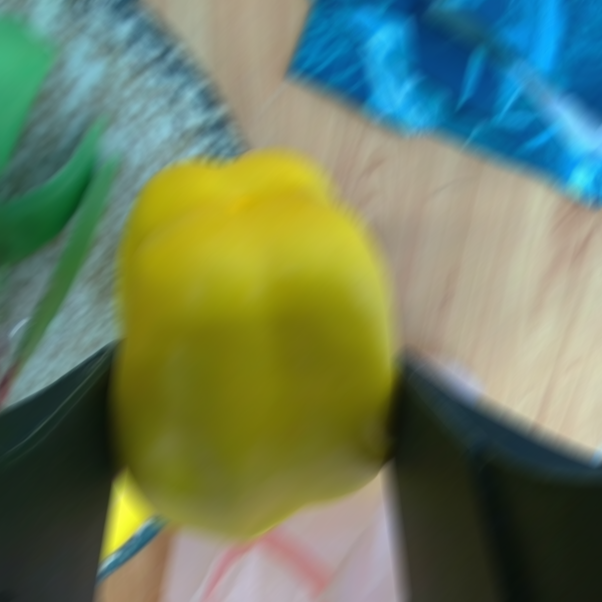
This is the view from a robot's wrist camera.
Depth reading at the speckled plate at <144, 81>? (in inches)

Somewhere near 7.0 inches.

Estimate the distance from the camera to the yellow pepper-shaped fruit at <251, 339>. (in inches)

Close to 4.3 inches.

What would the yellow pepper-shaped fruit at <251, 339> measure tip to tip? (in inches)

Roughly 3.6 inches at its longest.

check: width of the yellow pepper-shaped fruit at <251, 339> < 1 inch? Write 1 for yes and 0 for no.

0

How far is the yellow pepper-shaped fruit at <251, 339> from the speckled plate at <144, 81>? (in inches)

It comes to 4.4 inches.

